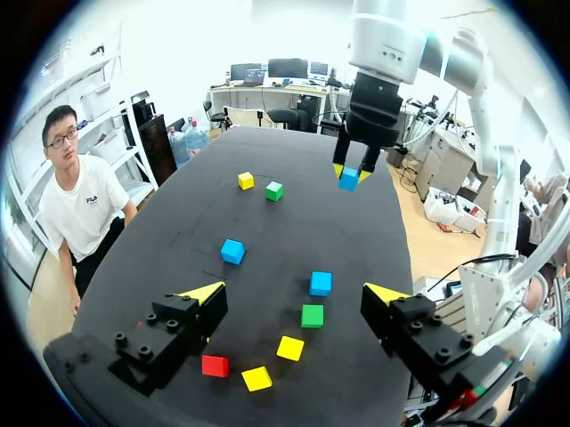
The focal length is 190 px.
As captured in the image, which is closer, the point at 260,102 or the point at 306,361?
the point at 306,361

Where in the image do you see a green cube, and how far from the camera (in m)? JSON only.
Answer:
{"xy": [312, 315], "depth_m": 0.239}

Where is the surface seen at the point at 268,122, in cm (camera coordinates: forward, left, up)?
(156.5, 23.2, 88.1)

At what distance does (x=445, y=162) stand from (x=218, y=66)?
3.329 metres

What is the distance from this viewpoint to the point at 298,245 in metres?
0.358

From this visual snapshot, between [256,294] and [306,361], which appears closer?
[306,361]

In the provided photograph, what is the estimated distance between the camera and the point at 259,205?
1.398 ft

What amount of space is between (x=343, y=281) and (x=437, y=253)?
4.935ft

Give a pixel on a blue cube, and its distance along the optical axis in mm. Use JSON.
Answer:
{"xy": [321, 283], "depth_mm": 275}

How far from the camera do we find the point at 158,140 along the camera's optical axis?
1.377m

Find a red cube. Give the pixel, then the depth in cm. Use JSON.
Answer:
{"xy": [215, 365], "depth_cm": 17.5}

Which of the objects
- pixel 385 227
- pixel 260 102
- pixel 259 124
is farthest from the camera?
pixel 260 102

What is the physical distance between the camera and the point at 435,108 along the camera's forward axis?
1394mm

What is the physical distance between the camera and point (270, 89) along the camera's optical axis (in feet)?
6.673

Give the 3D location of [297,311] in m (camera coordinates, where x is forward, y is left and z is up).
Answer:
(0.269, -0.007, -0.149)

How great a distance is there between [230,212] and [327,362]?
13.92 inches

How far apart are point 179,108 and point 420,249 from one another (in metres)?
3.099

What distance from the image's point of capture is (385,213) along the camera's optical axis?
0.432 metres

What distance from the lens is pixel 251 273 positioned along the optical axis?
12.20 inches

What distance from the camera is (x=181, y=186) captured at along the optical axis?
461mm
